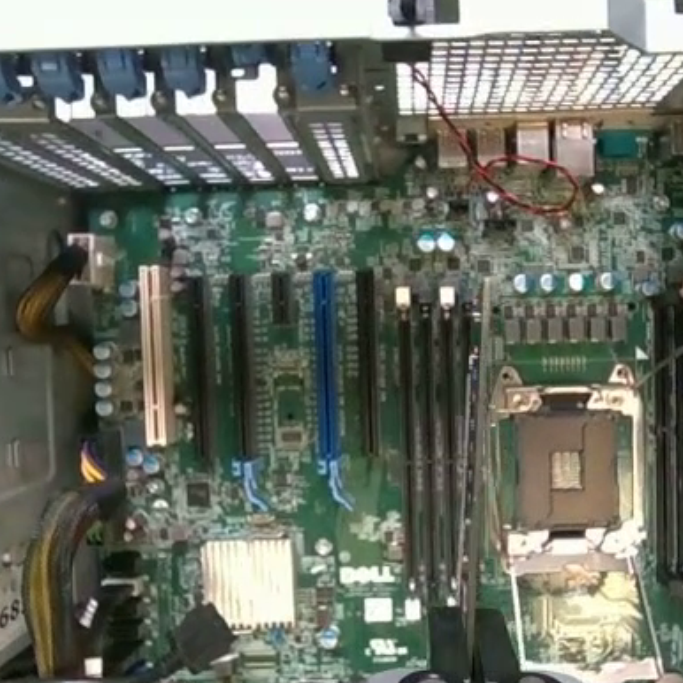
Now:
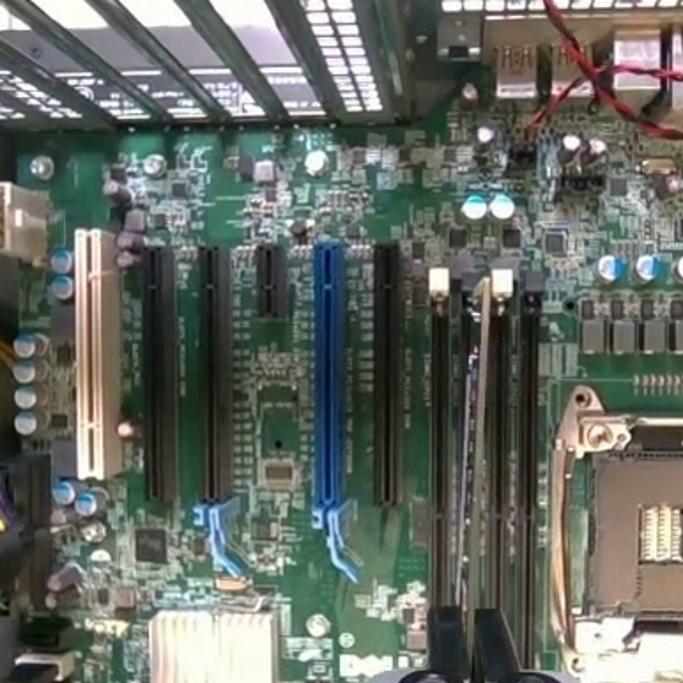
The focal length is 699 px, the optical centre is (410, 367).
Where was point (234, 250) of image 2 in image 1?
[253, 277]
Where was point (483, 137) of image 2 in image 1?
[431, 194]
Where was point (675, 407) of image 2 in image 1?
[571, 380]
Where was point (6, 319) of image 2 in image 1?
[84, 332]
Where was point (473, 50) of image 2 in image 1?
[421, 137]
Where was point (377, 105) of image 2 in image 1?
[355, 172]
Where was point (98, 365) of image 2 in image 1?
[159, 363]
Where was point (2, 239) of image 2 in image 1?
[89, 275]
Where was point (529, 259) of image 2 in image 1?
[466, 278]
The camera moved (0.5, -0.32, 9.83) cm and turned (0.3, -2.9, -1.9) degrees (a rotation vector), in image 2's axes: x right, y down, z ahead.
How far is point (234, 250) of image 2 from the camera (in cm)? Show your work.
In image 1: (253, 277)
Lens distortion: small
Without the rotation = (253, 277) rotated by (-0.3, 2.9, 1.9) degrees = (293, 277)
Shift in x = 293 - 234 = 59 px
Pixels from centre = 293 - 410 = -117 px
Depth = (focal length * move right - pixels from centre * move ahead) / shift = (699 * 0.5 - (-117) * 9.83) / 59 = (349.5 - (-1150.11)) / 59 = 1499.61 / 59 = 25.4 cm
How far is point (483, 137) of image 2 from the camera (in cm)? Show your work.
In image 1: (431, 194)
Lens distortion: small
Without the rotation = (431, 194) rotated by (-0.3, 2.9, 1.9) degrees = (472, 199)
Shift in y = 199 - 137 = 62 px
Pixels from centre = 199 - 367 = -168 px
Depth = (focal length * move down - pixels from centre * move ahead) / shift = (699 * (-0.32) - (-168) * 9.83) / 62 = (-223.68 - (-1651.44)) / 62 = 1427.76 / 62 = 23.0 cm
